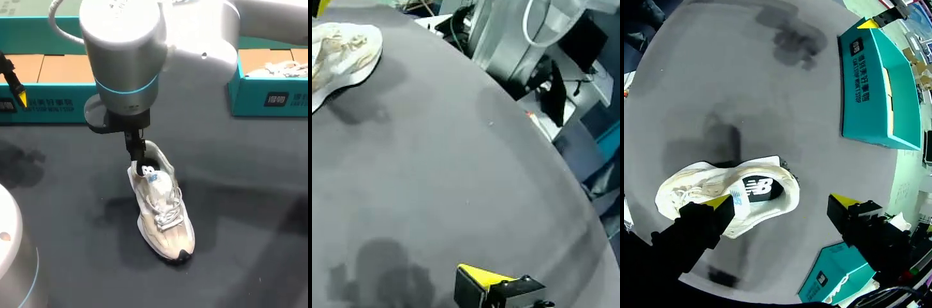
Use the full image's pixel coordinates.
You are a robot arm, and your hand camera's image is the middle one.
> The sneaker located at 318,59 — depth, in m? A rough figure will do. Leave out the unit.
0.26
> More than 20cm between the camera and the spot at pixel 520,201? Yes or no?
Yes.
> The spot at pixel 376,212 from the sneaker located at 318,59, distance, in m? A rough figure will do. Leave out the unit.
0.24
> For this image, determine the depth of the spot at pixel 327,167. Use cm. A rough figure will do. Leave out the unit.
28
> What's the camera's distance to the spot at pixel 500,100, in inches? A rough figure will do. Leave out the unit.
20
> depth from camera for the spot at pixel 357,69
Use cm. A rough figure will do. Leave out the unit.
35
